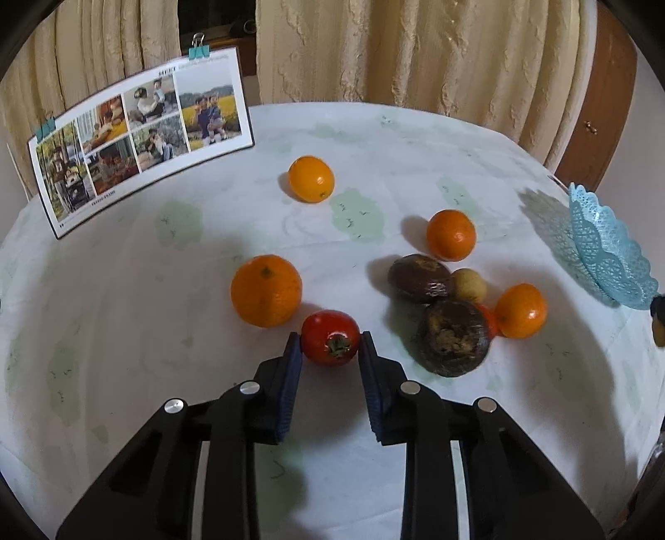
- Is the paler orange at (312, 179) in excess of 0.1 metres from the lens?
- yes
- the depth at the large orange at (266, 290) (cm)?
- 12.3 centimetres
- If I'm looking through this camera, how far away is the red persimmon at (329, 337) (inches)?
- 4.5 inches
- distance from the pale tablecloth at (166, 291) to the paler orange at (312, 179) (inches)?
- 5.5 inches
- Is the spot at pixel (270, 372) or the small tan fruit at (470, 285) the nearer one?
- the spot at pixel (270, 372)
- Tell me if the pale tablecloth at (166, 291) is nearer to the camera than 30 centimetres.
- yes
